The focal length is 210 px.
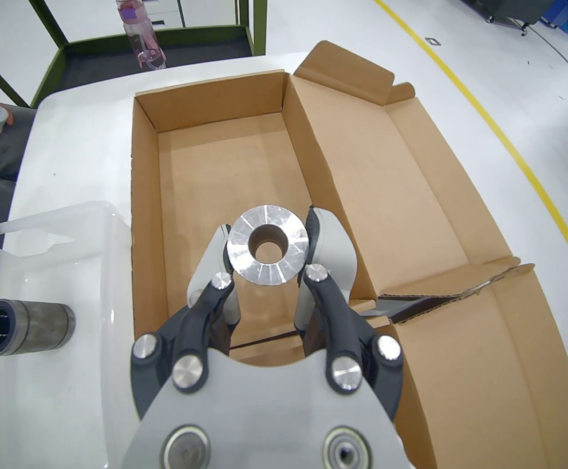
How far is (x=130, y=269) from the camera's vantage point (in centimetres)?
18.6

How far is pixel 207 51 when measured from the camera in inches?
27.31

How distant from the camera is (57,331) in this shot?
0.678 feet

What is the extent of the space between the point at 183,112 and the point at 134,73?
1.864ft

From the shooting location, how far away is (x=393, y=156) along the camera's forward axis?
0.308 meters

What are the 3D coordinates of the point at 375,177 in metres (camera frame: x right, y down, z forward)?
(0.125, -0.061, 0.259)

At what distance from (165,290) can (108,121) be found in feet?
0.998

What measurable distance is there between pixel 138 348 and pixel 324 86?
0.369 m

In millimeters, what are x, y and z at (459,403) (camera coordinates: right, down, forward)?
(163, 156, 166)

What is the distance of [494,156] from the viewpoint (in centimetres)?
115.9

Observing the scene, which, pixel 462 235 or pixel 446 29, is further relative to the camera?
pixel 446 29

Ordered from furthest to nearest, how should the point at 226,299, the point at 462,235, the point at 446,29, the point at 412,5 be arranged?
1. the point at 412,5
2. the point at 446,29
3. the point at 462,235
4. the point at 226,299

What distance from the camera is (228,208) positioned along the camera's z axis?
0.929ft

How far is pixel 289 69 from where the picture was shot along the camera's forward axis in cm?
38.5

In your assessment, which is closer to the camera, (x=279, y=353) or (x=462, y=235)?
(x=279, y=353)

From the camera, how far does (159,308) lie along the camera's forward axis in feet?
0.722

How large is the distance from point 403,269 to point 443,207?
0.572 ft

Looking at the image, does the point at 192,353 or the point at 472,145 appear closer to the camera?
the point at 192,353

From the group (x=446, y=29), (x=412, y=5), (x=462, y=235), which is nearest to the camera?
(x=462, y=235)

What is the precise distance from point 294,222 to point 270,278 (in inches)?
1.27

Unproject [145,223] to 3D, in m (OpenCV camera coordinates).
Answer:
(-0.142, -0.004, 0.230)

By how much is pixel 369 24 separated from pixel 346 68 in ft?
6.858

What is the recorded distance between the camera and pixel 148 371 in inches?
2.45
